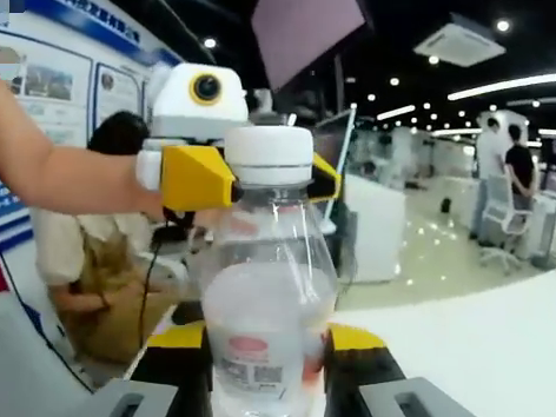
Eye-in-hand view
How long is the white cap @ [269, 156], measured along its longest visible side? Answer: 1.2 inches
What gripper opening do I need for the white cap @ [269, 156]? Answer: 0.7 inches
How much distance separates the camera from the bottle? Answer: 3.2 inches
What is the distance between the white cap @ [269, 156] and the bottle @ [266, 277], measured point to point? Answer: 1.5 inches
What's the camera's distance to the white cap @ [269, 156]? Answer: 3.0 inches
